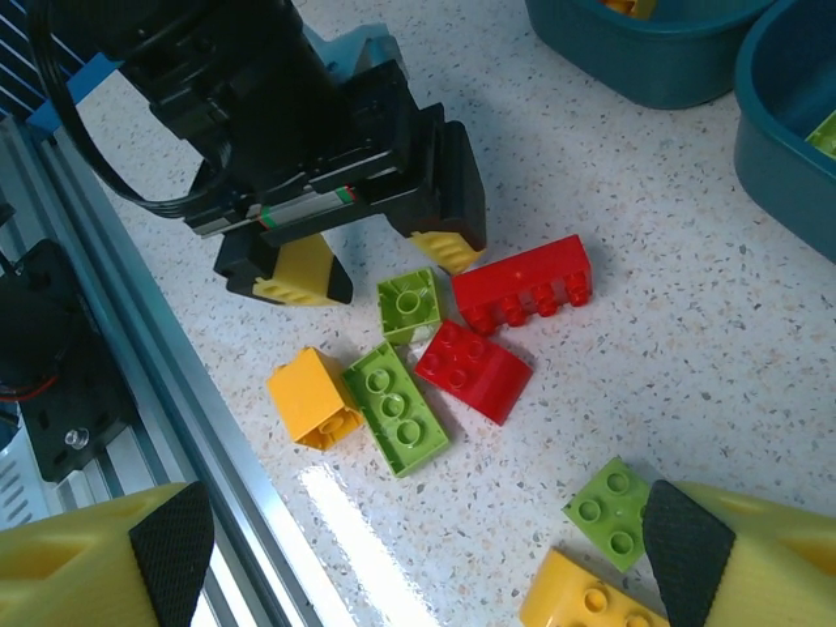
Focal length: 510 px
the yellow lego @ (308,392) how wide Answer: 3.5 cm
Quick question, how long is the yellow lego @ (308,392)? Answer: 5.0 cm
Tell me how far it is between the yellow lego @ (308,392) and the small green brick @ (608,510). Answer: 14.5 cm
